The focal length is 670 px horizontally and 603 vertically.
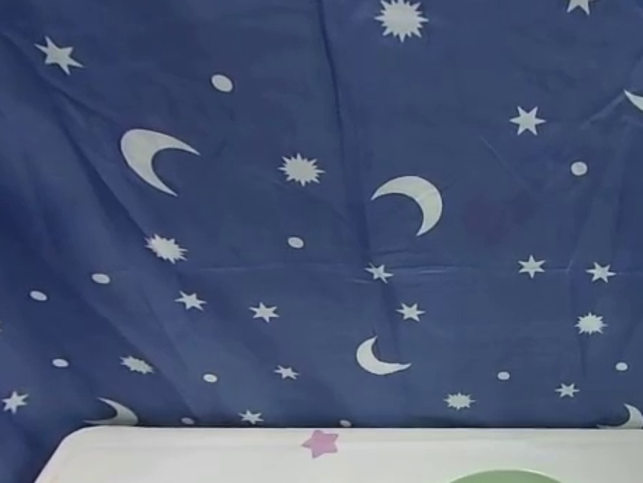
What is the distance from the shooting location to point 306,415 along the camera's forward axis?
84.4 centimetres

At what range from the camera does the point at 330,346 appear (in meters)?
0.766

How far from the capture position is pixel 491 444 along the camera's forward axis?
767mm

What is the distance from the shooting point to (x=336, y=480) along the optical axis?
2.462 feet

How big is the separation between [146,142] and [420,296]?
27.5cm

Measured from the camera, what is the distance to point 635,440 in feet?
2.462

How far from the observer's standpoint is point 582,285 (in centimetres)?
64.9

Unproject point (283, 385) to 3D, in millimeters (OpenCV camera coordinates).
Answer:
(-46, 187, 819)

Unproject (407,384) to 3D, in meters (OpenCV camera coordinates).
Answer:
(0.094, 0.183, 0.781)

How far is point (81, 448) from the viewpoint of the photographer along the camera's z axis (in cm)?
87.6

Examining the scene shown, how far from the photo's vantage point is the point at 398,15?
51.8 cm

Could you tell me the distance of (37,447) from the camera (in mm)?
860

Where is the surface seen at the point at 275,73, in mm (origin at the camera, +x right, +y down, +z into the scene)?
(-30, -138, 568)
